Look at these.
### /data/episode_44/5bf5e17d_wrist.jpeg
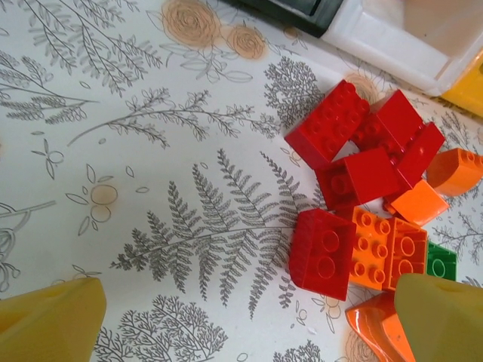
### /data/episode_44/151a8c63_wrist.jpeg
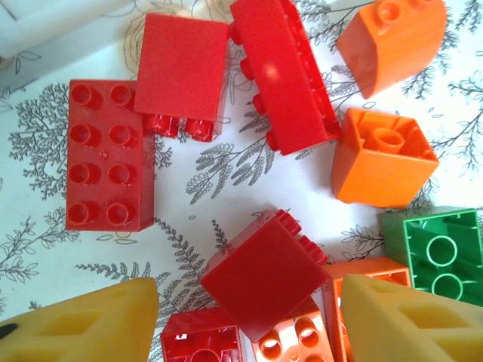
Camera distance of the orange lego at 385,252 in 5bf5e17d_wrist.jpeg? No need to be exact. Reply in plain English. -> The z-distance from the camera to the orange lego at 385,252 in 5bf5e17d_wrist.jpeg is 19 centimetres.
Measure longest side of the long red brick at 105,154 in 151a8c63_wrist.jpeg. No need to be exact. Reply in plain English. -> The actual length of the long red brick at 105,154 in 151a8c63_wrist.jpeg is close to 6 centimetres.
